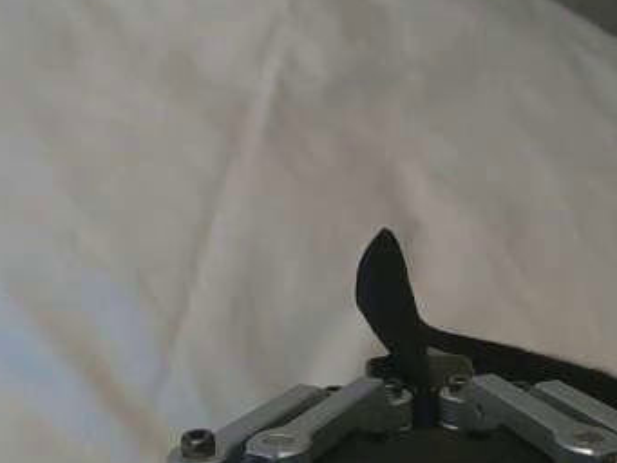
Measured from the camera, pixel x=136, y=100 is 35.2 cm away.
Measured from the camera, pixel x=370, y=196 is 37.1 cm away.
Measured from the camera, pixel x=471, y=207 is 41.3 cm away.
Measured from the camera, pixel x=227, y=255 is 27.5 cm away.
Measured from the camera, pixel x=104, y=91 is 35.0 cm away.
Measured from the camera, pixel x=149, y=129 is 33.1 cm away.
